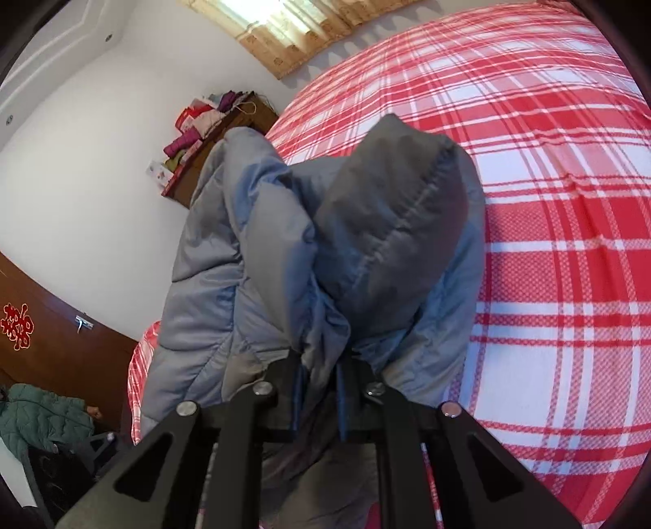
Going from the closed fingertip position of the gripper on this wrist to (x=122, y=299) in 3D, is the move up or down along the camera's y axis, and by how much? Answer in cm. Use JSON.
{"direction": "down", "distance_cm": 13.1}

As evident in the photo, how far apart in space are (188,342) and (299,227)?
93 millimetres

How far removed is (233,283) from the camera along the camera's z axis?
0.444 feet

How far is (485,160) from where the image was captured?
0.515 feet

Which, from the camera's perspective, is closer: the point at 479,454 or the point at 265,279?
the point at 479,454

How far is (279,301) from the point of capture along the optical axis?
0.101 meters

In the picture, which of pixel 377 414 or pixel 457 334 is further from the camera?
pixel 457 334

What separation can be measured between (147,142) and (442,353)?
8.109 ft

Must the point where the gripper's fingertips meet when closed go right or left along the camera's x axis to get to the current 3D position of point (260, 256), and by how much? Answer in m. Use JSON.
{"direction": "left", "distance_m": 0.027}

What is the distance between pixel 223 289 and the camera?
133mm

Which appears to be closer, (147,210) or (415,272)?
(415,272)

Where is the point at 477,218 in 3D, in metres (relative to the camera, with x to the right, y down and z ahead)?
(0.090, -0.033, 0.118)

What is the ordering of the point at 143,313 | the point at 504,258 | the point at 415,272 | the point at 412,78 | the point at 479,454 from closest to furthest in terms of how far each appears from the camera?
the point at 479,454 → the point at 415,272 → the point at 504,258 → the point at 412,78 → the point at 143,313

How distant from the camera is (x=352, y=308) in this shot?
0.350 feet

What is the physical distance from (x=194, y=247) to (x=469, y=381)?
18.5 centimetres

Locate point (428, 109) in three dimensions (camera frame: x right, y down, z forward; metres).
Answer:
(0.140, -0.213, 0.241)

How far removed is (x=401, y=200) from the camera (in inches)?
3.55

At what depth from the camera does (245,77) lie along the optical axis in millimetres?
1682

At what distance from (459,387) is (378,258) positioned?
0.274ft

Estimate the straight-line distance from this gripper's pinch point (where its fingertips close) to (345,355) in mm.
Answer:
28

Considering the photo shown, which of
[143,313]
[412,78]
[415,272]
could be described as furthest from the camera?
[143,313]

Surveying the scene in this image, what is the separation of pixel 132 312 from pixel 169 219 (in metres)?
0.815

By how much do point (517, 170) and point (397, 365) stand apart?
17.0 centimetres

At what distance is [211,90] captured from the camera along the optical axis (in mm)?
1806

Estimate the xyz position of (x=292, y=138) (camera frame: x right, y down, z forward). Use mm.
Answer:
(-62, -335, 533)

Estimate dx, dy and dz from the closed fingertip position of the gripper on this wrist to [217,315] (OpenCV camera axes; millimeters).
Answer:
(-58, -15, 1)

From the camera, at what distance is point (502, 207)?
0.436 feet
